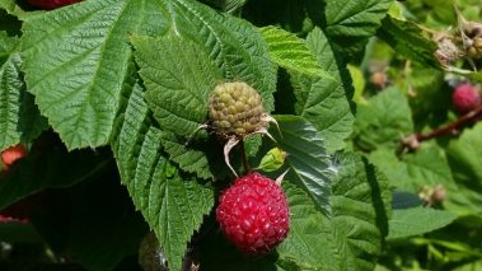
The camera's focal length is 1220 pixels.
Distance of the green leaf located at 87,61 from the lens in cm?

31.2 centimetres, roughly.

From where this photo was taken, how far away is the raspberry located at 253,214 in cm?

30.7 centimetres, roughly.

Which one's nearer, the spot at 191,141 or the spot at 97,250?

The spot at 191,141, it seems.

Depth reading at the unripe green raspberry located at 235,110 in cm?

I'd say 30.7 centimetres.

Would you say the spot at 258,50 sits under 20 centimetres away from the camera?

No.

Distance of the raspberry located at 253,214 relative to the green leaf located at 87,61 in cm?

They're about 5.8 centimetres apart.

